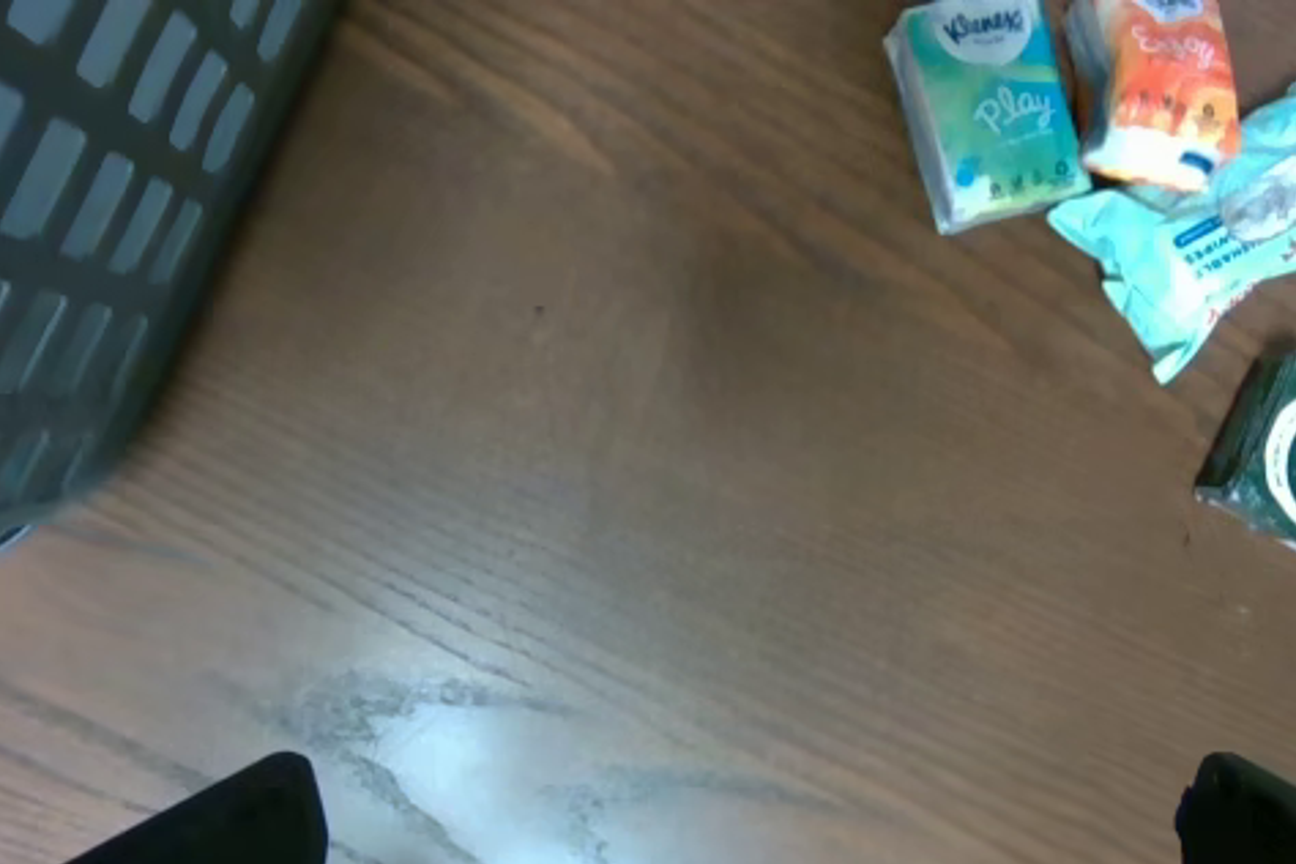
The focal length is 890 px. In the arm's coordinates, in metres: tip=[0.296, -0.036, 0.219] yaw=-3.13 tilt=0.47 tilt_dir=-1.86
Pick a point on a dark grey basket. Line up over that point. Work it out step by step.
Dark grey basket: pixel (72, 118)
Going straight down, the gripper lands at: (649, 580)
Gap right in the image ≈ -0.127 m
Gap up in the image ≈ 0.109 m
Image right, in the arm's axes = (cos(yaw), sin(yaw)) = (cos(-3.13), sin(-3.13)) = (-1.000, -0.012)
Image up, in the arm's axes = (-sin(yaw), cos(yaw)) = (0.012, -1.000)
Move = gap right × image right + gap up × image up = -0.127 × (-1.000, -0.012) + 0.109 × (0.012, -1.000) = (0.128, -0.107) m
New position = tip + move = (0.296, -0.036) + (0.128, -0.107) = (0.424, -0.143) m
Distance to move = √(0.128² + (-0.107)²) = 0.167 m
Lined up to begin with (within 0.02 m)? 0.167 ≥ 0.02, so no
